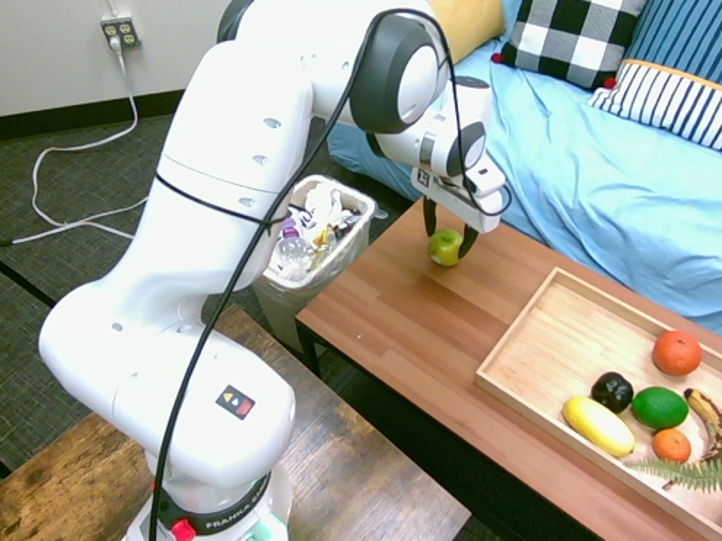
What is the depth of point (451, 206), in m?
1.056
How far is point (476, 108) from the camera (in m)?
0.904
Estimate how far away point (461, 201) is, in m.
1.029
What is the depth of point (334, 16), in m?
0.496
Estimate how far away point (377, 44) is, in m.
0.477
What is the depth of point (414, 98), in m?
0.498
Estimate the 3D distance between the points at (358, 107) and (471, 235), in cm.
60.9
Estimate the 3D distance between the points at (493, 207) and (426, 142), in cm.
19.5
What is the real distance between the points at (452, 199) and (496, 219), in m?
0.090
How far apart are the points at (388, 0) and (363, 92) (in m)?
0.140
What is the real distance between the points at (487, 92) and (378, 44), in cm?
47.9
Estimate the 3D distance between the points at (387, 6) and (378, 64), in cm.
12.4
